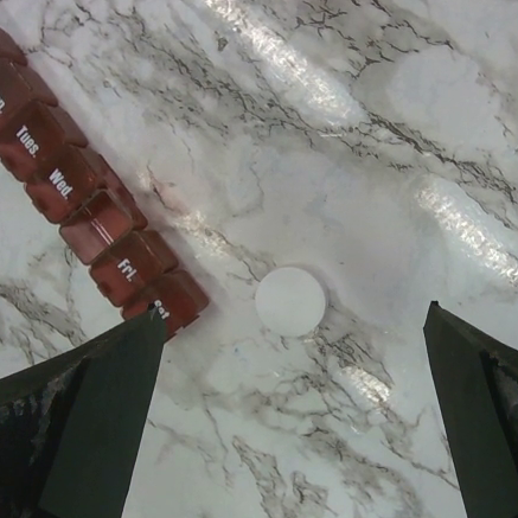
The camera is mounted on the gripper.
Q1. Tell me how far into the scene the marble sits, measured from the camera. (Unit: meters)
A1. 0.243 m

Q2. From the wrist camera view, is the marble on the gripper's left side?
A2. no

